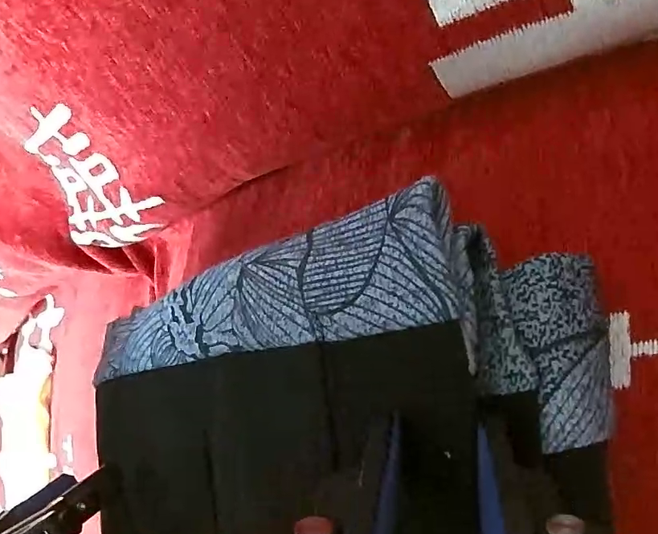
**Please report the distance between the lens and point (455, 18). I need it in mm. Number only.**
152

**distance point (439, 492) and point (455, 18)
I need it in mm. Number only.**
148

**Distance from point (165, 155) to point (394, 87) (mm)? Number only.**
132

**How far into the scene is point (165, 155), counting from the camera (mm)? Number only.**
253

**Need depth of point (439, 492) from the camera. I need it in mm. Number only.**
110

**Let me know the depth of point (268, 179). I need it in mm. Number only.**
304

